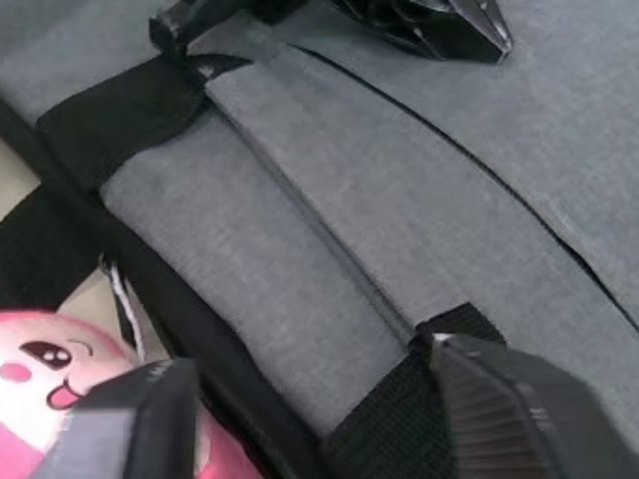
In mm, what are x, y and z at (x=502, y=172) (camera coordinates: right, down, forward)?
(56, -20, 240)

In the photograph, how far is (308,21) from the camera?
26.5 cm

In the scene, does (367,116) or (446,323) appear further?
(367,116)

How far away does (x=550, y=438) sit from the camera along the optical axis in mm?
71

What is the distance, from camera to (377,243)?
0.222 m

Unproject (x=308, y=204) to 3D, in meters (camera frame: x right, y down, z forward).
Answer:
(-0.004, -0.010, 0.227)

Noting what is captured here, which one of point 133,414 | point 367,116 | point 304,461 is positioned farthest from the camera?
point 367,116

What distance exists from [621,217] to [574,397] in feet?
0.576

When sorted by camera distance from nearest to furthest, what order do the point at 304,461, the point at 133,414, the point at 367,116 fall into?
the point at 133,414
the point at 304,461
the point at 367,116

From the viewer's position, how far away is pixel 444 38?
0.250m

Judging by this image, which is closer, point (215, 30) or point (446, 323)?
point (446, 323)

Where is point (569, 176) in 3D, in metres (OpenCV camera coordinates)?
(0.078, -0.019, 0.243)

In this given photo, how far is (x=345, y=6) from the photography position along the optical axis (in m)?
0.258

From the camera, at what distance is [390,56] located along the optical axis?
259 mm

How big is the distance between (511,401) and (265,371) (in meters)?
0.129

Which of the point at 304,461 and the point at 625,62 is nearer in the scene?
the point at 304,461

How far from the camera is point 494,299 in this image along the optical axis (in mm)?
217

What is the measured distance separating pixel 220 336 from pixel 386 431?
53 millimetres

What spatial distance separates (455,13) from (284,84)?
2.24 inches

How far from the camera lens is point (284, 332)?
0.207m

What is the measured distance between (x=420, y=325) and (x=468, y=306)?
0.046 ft

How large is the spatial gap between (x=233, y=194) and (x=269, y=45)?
0.061 m

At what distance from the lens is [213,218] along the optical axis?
0.731 ft
